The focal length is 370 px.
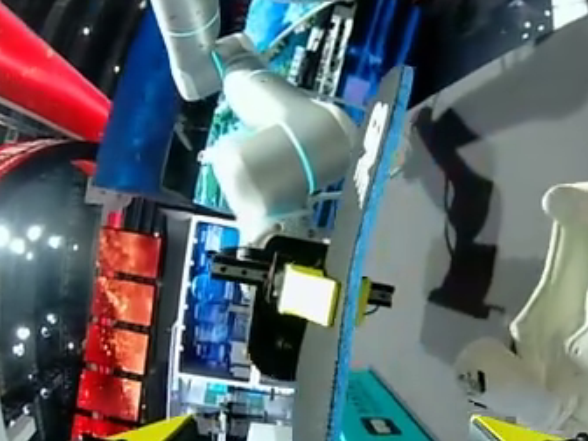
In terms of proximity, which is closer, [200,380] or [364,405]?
[364,405]

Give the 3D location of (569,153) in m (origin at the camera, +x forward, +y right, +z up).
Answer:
(0.324, 0.296, 0.091)

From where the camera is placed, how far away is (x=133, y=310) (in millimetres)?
5979

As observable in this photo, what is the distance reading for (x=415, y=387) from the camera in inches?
21.22

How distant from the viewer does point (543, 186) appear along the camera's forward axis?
36.1 cm

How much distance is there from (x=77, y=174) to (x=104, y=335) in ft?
9.474

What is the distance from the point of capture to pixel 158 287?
19.861ft

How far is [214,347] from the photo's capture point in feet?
19.184

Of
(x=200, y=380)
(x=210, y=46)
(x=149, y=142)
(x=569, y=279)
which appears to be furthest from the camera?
(x=200, y=380)

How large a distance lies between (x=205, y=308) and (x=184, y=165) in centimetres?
391.5

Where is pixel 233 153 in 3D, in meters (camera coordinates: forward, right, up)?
(0.420, -0.070, 0.078)

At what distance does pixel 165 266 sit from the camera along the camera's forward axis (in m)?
6.104

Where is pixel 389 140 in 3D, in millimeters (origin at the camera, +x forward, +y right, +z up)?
(153, 40, 35)

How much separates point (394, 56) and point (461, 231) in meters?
2.400

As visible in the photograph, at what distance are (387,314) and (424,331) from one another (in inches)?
6.56

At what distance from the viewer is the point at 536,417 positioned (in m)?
0.169

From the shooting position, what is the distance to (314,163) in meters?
0.423

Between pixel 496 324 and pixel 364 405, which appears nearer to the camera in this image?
pixel 496 324

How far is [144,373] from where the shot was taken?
5906mm

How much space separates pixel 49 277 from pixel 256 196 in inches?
261.85

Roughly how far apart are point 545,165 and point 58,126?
19.997 feet

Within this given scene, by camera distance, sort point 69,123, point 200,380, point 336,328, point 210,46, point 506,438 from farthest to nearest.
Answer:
point 200,380 > point 69,123 > point 210,46 > point 336,328 > point 506,438

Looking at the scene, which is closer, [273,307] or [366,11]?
[273,307]
